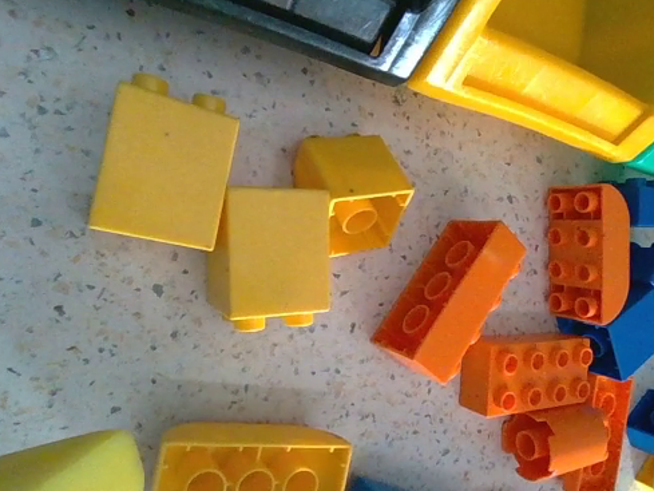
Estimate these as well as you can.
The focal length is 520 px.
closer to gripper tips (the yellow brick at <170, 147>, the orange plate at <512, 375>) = The yellow brick
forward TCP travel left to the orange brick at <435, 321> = 0.092 metres
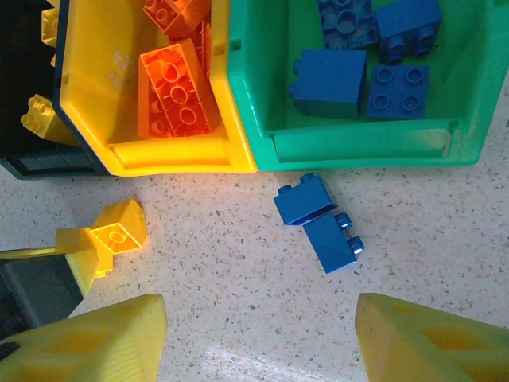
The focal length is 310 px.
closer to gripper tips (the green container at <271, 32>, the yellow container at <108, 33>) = The green container
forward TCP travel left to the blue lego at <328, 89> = 0.124 metres
